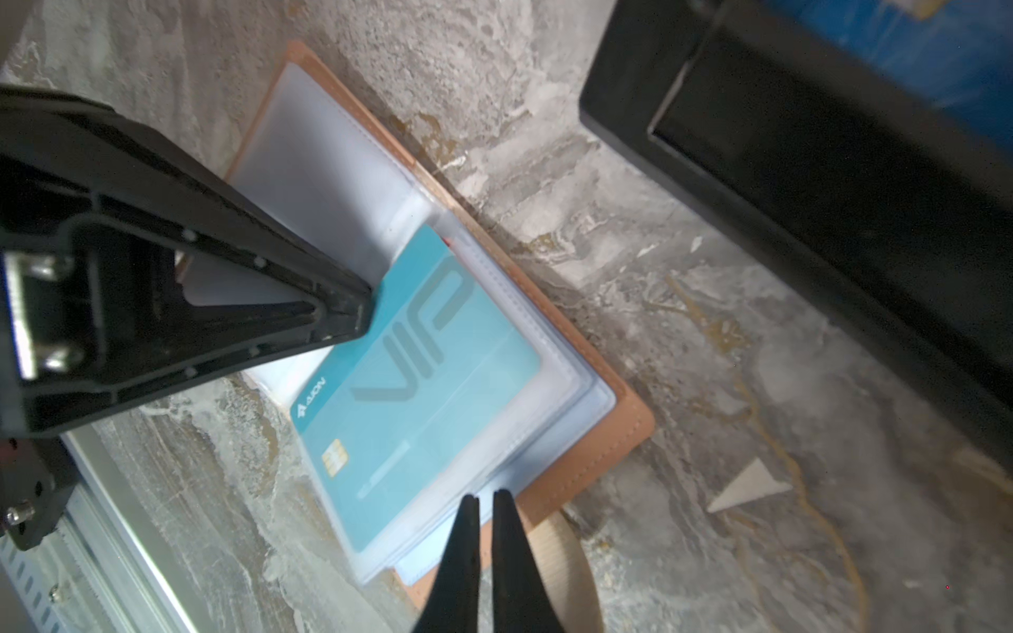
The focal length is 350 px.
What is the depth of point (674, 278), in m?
0.10
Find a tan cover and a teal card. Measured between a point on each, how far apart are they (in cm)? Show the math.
Tan cover: pixel (624, 429), depth ≈ 9.9 cm
Teal card: pixel (402, 394), depth ≈ 10.9 cm
Offset across the image ≈ 6.5 cm
Depth offset = 10.9 - 9.9 = 1.0 cm
Distance = √(offset across the image² + depth offset²) = √(6.5² + 1.0²) = 6.6 cm
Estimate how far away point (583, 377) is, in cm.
9.5
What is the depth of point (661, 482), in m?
0.10
